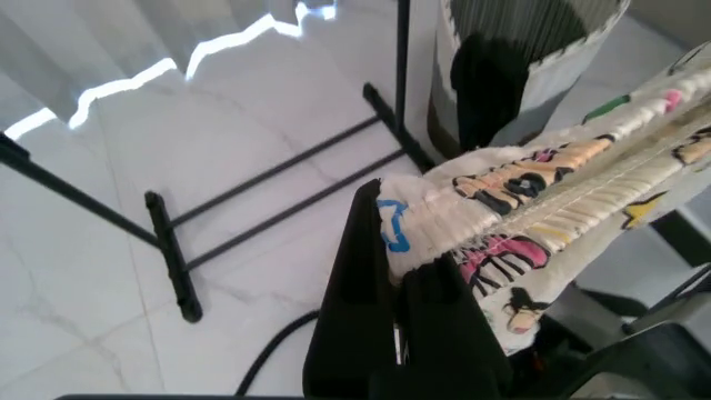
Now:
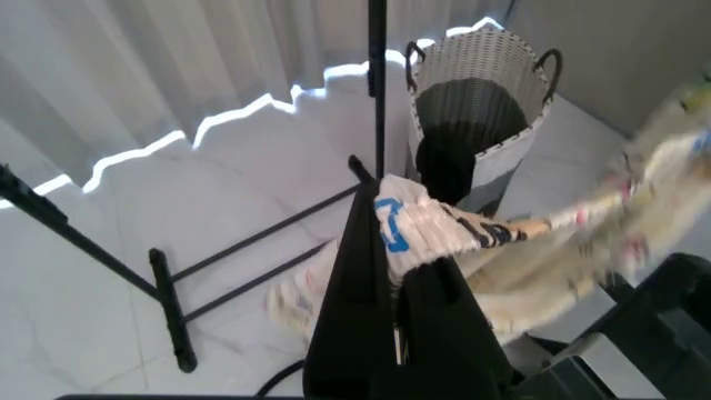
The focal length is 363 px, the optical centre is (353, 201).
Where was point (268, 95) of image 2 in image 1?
[269, 15]
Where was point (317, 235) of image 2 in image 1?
[328, 174]
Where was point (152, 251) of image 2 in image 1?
[148, 194]
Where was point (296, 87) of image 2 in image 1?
[301, 5]
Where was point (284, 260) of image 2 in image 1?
[293, 202]
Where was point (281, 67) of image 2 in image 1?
out of view
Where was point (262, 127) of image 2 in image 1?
[264, 54]
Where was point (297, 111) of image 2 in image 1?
[303, 35]
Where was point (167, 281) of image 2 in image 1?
[166, 227]
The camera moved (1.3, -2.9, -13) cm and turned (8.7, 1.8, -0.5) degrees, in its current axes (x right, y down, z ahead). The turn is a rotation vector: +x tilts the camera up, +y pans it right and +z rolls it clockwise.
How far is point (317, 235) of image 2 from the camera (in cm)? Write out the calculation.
In image 1: (328, 174)
Lens distortion: small
With the camera's turn undone = (328, 174) rotated by (-8.7, -1.8, 0.5) degrees = (316, 229)
Disparity in y = 229 - 235 = -6 px, too small to triangulate
Depth by eye ≈ 115.9 cm
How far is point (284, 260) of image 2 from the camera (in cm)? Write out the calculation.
In image 1: (293, 202)
Lens distortion: small
With the camera's turn undone = (293, 202) rotated by (-8.7, -1.8, 0.5) degrees = (280, 257)
Disparity in x = 280 - 284 = -4 px, too small to triangulate
Depth by eye ≈ 111.0 cm
